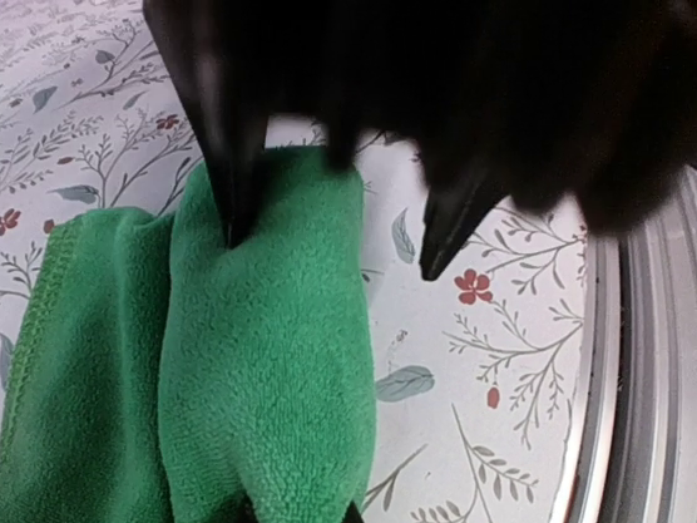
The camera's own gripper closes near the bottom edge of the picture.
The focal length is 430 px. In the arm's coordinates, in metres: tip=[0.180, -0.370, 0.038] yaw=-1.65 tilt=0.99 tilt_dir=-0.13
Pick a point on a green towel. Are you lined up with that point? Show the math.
Green towel: at (257, 363)
Going straight down, the gripper lands at: (292, 515)
Gap right in the image: about -0.009 m
Gap up in the image: about 0.030 m
Image right, in the arm's axes = (cos(yaw), sin(yaw)) = (cos(-1.65), sin(-1.65)) = (-0.079, -0.997)
Image up, in the arm's axes = (-sin(yaw), cos(yaw)) = (0.997, -0.079)
Move = gap right * image right + gap up * image up = -0.009 * (-0.079, -0.997) + 0.030 * (0.997, -0.079) = (0.031, 0.007) m
Target = tip + move = (0.180, -0.370) + (0.031, 0.007) = (0.211, -0.363) m
Length of the move = sqrt(0.031^2 + 0.007^2) = 0.032 m
Lined up (within 0.02 m)? 0.032 >= 0.02, so no
